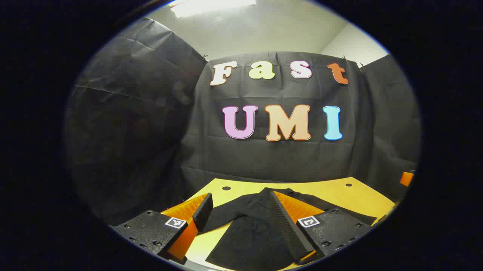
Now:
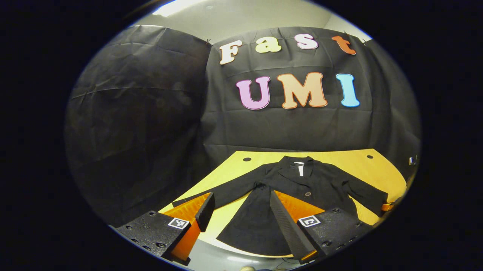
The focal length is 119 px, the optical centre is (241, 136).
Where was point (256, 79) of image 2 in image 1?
[243, 107]
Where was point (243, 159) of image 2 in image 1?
[223, 188]
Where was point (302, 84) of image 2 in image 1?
[289, 116]
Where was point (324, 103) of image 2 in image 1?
[307, 137]
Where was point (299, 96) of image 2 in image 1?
[283, 129]
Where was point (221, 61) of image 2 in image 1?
[211, 82]
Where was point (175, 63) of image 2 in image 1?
[167, 77]
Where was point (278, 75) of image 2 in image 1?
[266, 105]
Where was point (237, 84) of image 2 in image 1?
[224, 110]
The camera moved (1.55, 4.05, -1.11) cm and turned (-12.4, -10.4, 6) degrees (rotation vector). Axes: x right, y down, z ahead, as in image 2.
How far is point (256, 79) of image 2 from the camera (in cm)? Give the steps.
Match in image 1: (243, 107)
Lens distortion: too large to triangulate
Estimated depth ≈ 69.2 cm
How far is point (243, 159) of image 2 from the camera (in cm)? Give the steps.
Match in image 1: (223, 188)
Lens distortion: too large to triangulate
Estimated depth ≈ 54.2 cm
